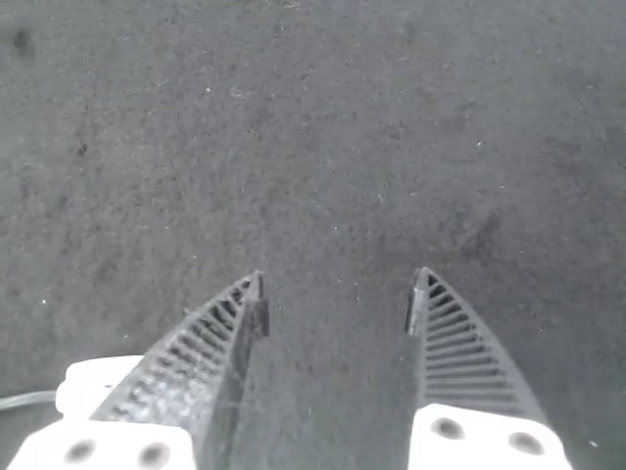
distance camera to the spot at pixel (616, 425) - 15.1 cm
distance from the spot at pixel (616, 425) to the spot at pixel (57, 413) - 20.8 cm
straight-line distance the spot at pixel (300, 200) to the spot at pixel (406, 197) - 4.4 cm
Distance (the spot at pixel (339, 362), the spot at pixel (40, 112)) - 18.3 cm
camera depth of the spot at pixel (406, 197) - 18.1 cm
